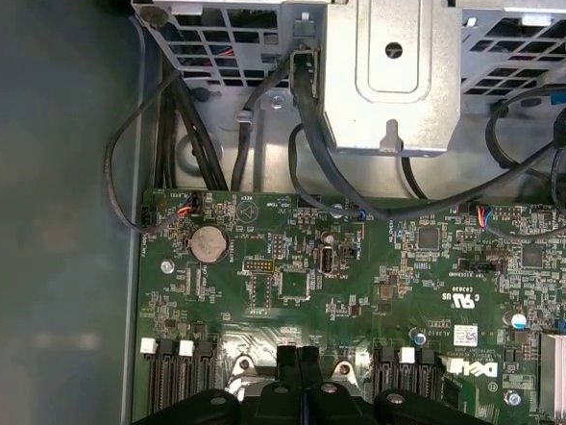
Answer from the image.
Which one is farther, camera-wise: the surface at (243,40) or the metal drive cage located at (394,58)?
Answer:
the surface at (243,40)
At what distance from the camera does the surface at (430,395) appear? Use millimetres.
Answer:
204 mm
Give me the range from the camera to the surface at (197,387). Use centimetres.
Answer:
20.3 cm
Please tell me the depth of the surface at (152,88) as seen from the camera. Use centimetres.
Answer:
21.8 cm
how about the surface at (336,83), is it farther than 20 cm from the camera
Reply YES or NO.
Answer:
NO
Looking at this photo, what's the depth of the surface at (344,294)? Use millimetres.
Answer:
213 mm
